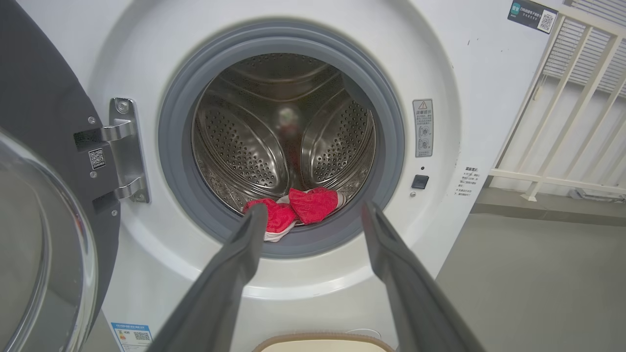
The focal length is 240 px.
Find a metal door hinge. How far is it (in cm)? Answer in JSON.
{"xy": [120, 133], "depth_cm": 26.4}
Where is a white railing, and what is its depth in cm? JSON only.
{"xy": [540, 177], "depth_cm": 140.9}
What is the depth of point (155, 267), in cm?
35.2
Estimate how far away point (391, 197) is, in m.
0.371
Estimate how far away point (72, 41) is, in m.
0.226
